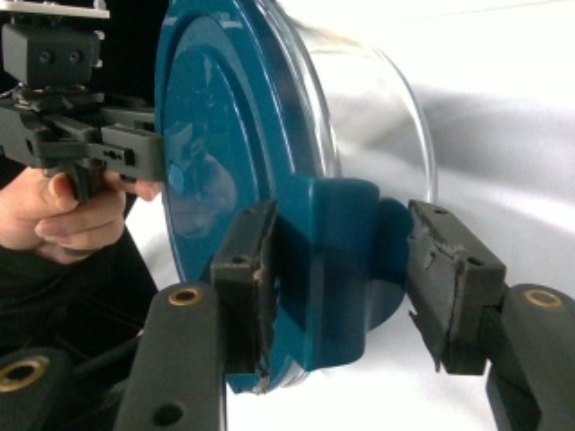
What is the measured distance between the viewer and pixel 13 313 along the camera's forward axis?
327 millimetres

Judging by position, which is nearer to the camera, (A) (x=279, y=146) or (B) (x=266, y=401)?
(A) (x=279, y=146)

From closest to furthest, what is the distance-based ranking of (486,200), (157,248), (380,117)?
(486,200)
(380,117)
(157,248)

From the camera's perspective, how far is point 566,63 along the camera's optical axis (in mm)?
160

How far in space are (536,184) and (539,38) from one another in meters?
0.076

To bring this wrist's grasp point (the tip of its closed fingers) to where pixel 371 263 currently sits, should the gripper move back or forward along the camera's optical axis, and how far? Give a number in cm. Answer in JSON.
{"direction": "back", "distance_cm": 1.8}

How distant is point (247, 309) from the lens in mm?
71

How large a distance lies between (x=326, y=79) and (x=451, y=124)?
129mm

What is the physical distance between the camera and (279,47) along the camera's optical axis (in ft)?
0.323

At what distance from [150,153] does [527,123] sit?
176 millimetres

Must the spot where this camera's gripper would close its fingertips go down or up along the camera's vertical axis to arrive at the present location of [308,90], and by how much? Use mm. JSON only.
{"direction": "up", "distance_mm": 40}

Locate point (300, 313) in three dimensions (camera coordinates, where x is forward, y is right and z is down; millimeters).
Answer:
(91, 3, 23)

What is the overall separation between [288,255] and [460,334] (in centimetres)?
4.1

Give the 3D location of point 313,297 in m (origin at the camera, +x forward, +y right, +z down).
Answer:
(0.089, 0.006, 0.019)

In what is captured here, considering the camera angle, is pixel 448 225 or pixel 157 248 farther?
pixel 157 248

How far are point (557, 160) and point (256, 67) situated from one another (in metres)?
0.124

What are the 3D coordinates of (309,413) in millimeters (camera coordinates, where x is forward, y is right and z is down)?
(185, 11, 95)

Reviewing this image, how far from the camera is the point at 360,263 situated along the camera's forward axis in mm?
91

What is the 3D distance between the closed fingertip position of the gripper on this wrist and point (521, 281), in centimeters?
8.0

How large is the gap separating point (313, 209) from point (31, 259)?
11.86 inches

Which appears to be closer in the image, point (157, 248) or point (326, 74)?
point (326, 74)

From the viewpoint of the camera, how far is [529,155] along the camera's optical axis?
6.16 inches

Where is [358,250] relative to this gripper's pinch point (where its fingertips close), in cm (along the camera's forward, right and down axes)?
(-2.1, 0.4, 0.0)

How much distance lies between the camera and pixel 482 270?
0.069m

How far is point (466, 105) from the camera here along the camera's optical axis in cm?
19.0

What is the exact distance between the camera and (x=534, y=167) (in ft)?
0.501

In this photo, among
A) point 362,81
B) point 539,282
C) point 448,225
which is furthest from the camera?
point 362,81
